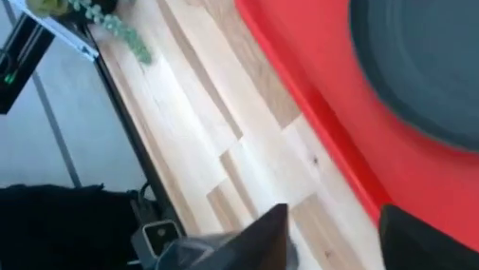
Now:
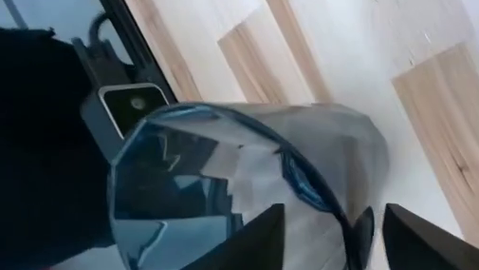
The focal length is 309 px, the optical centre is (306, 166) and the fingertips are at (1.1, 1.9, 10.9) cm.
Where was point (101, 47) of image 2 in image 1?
[144, 201]
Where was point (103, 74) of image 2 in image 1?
[144, 217]
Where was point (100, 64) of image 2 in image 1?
[143, 211]
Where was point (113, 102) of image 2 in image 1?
[149, 233]
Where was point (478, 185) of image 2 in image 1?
[337, 264]
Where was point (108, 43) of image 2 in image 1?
[148, 199]
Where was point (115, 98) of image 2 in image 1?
[150, 230]
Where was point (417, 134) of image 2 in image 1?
[304, 238]
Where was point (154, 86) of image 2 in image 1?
[171, 222]
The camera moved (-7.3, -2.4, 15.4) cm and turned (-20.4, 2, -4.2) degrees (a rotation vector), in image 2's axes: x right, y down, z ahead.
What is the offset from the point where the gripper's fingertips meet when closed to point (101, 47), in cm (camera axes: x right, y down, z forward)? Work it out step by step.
Match in image 1: (144, 201)
Lens distortion: small, but the parallax is too slight for a reliable depth
Estimated depth: about 20.6 cm
Right of the camera: about -13.8 cm
Down from the camera: about -8.1 cm
From the fingertips = (right, down, depth) - fingertips = (-13.8, -8.1, 20.6) - (1.1, 1.9, 10.9) = (-14.9, -10.0, 9.7) cm
Would closing now pinch that exact spot? no
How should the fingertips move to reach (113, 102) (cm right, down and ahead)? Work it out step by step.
Match in image 1: (149, 233)
Lens distortion: small, but the parallax is too slight for a reliable depth
Estimated depth: about 18.4 cm
Right of the camera = (x - centre x) * depth / focal length = (113 - 306) * 18.4 / 309 = -11.5 cm
Down from the camera = (y - centre y) * depth / focal length = (102 - 166) * 18.4 / 309 = -3.8 cm
From the fingertips = (right, down, depth) - fingertips = (-11.5, -3.8, 18.4) - (1.1, 1.9, 10.9) = (-12.6, -5.7, 7.5) cm
Would closing now pinch that exact spot? no
